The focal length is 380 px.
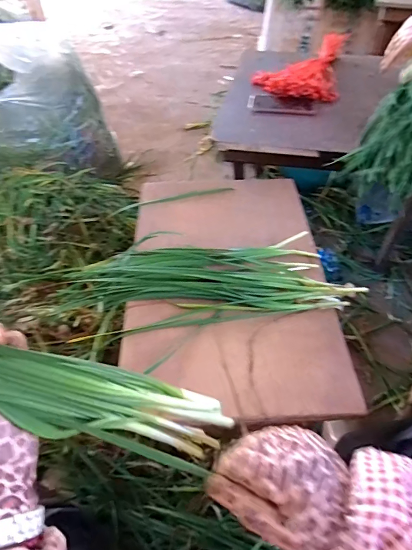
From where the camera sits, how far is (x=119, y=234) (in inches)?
42.90

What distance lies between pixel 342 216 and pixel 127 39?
192.2 cm

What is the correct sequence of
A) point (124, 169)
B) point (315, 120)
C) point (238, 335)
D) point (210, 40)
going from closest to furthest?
point (238, 335) < point (315, 120) < point (124, 169) < point (210, 40)

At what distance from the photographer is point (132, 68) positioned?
2086 mm

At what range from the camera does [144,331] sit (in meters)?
0.602

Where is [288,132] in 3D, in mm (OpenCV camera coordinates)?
(189, -329, 870)

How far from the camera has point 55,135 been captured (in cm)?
119.1

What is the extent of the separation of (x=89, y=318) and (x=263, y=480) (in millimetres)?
639

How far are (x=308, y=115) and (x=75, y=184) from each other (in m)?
0.666

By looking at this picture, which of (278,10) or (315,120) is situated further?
(278,10)

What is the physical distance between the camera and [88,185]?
1119mm

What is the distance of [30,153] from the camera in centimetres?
115.0

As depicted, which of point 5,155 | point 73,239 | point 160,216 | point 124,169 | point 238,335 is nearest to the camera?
point 238,335

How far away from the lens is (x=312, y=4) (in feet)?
5.946

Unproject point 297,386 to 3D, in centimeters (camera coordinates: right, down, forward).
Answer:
(13.1, 16.0, 53.9)

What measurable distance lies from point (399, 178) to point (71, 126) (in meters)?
0.993

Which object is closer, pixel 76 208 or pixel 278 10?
pixel 76 208

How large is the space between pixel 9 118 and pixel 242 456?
114.9 cm

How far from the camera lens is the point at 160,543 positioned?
65.3 cm

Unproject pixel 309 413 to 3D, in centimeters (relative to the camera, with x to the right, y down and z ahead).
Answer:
(14.1, 18.8, 51.2)

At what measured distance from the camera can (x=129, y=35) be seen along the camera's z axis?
7.882ft

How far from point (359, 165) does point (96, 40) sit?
7.170 feet

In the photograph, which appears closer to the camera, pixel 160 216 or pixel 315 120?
pixel 160 216
